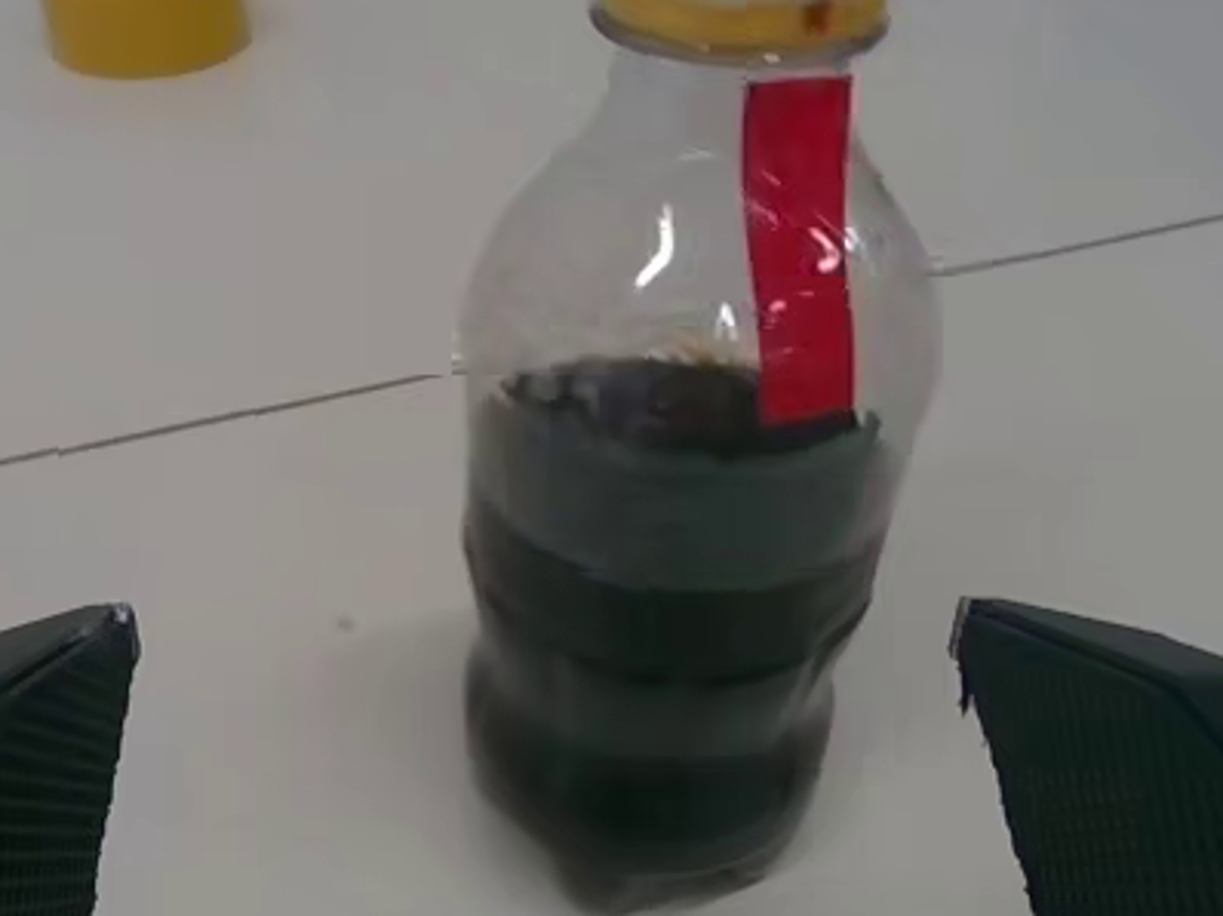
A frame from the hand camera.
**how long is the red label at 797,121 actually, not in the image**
It's about 3.9 centimeters long.

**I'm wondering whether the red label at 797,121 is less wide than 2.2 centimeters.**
yes

